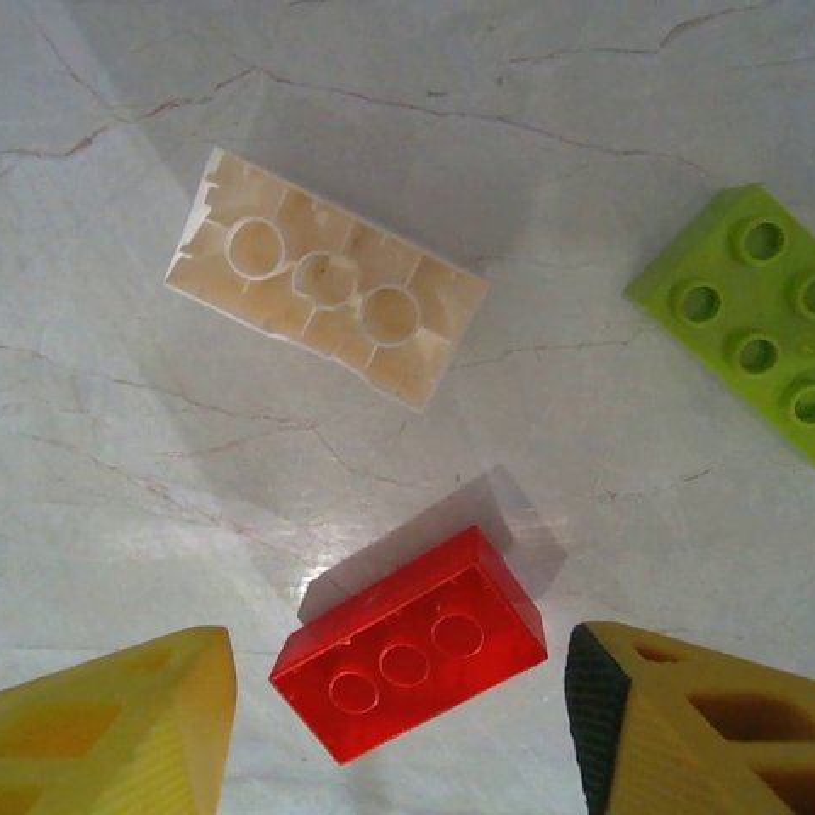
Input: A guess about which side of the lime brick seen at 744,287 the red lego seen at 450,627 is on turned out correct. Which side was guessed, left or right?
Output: left
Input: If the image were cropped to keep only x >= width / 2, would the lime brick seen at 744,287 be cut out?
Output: no
